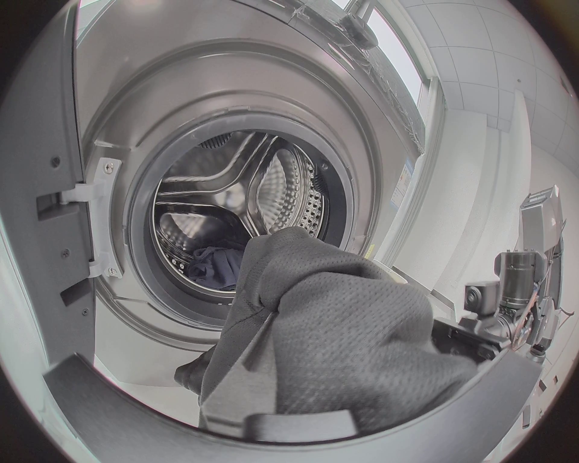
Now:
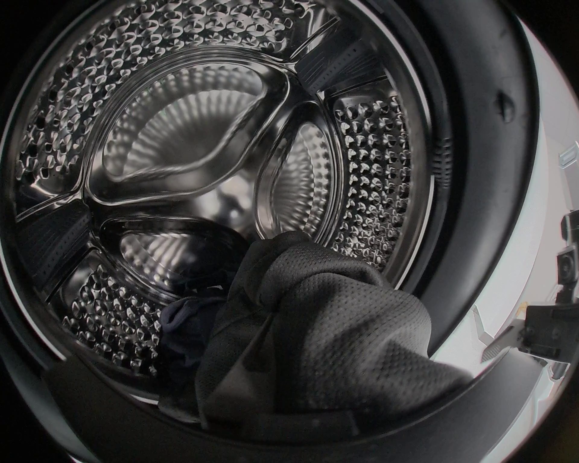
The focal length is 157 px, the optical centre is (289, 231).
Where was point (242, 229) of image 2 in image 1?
[239, 213]
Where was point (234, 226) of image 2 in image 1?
[235, 212]
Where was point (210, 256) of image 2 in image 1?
[217, 229]
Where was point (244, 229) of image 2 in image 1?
[240, 214]
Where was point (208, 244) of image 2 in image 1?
[217, 222]
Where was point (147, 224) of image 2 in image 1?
[180, 208]
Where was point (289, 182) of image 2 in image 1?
[267, 187]
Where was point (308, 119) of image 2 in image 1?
[282, 147]
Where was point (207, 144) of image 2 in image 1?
[220, 164]
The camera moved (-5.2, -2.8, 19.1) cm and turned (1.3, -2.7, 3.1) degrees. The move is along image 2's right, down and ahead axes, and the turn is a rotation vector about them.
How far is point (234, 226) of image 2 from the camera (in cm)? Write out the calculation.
In image 1: (235, 212)
Lens distortion: small
Corrected for the turn = (235, 212) rotated by (-1.3, 2.7, -3.1) degrees = (242, 219)
Shift in x = 242 - 234 = 8 px, too small to triangulate
Estimated depth ≈ 24.3 cm
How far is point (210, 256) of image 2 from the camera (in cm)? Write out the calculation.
In image 1: (217, 229)
Lens distortion: small
Corrected for the turn = (217, 229) rotated by (-1.3, 2.7, -3.1) degrees = (226, 236)
Shift in y = 236 - 256 = -20 px
Pixels from centre = 236 - 231 = 5 px
Depth = (focal length · move down - pixels from centre · move ahead) / shift = (157 · (-2.8) - 5 · 19.1) / (-20) = (-439.6 - 95.5) / (-20) = -535.1 / (-20) = 26.8 cm
